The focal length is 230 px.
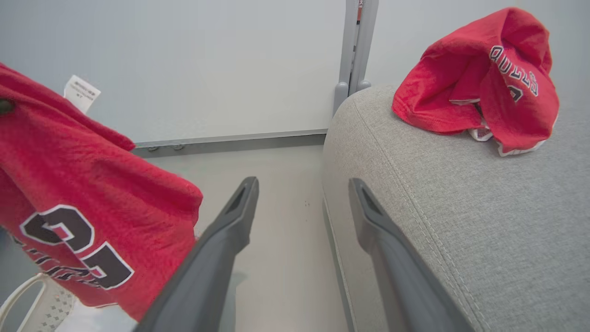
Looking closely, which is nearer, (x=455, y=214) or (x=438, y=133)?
(x=455, y=214)

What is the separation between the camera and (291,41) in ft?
1.91

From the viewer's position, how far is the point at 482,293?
16.3 cm

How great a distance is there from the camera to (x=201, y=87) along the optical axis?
2.089 ft

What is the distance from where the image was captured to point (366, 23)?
57.3 centimetres

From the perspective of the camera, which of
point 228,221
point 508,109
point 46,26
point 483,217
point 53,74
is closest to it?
point 228,221

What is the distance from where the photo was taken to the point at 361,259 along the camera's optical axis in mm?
285

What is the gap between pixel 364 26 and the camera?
57.8 cm

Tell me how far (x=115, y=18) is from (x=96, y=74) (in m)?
0.17

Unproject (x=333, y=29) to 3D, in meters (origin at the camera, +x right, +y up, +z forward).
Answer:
(0.102, 0.346, 0.572)

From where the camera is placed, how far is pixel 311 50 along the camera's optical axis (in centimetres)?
60.1

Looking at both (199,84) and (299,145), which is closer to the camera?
(199,84)

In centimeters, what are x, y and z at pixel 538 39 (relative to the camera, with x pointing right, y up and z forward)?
(24.5, 12.6, 21.1)

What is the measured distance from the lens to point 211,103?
67.1 centimetres

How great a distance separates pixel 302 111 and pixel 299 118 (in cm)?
2.5

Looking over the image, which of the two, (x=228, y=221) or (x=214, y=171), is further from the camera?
(x=214, y=171)

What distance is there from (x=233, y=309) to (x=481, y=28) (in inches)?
22.54

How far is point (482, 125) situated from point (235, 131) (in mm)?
643

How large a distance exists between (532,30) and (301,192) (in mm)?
546

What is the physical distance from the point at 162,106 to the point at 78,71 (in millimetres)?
213

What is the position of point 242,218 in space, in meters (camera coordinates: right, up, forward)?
(-0.020, -0.020, 0.086)

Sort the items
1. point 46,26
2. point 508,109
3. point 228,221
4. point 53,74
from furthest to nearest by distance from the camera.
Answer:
point 53,74 > point 46,26 > point 508,109 > point 228,221

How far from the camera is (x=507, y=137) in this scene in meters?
0.23
